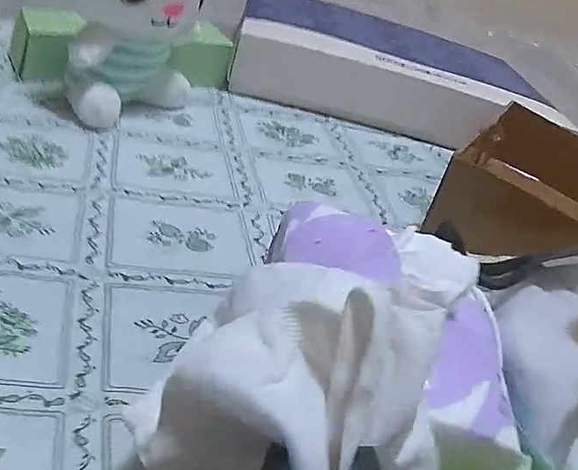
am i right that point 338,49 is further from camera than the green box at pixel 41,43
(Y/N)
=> Y
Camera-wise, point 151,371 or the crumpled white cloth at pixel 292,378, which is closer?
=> The crumpled white cloth at pixel 292,378
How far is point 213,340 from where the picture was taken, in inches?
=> 5.6 inches
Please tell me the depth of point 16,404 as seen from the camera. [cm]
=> 23.4 centimetres
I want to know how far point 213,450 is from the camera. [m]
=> 0.139 metres
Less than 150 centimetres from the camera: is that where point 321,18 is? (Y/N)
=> Y
